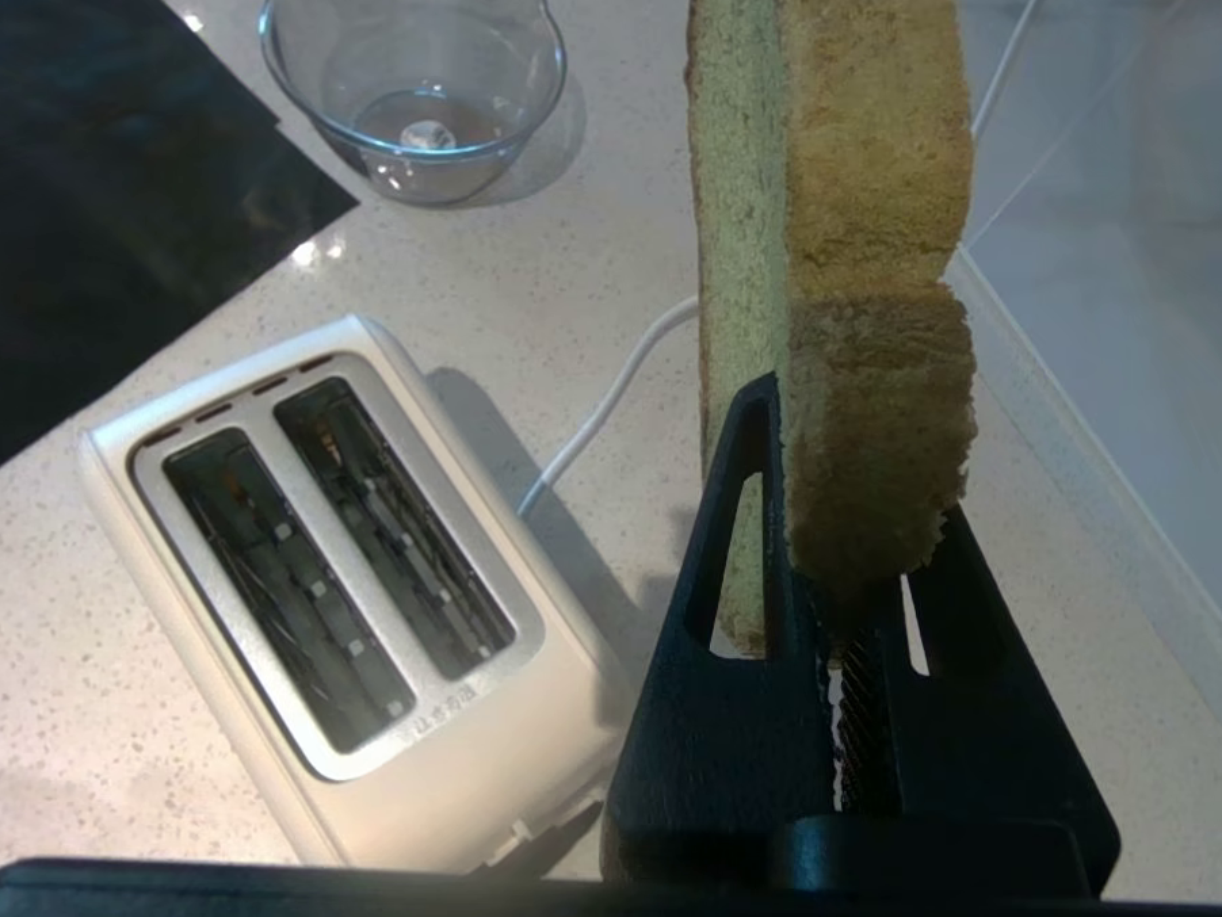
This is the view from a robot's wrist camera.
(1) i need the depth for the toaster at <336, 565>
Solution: 32.7 cm
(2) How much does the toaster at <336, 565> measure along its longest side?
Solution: 21.3 cm
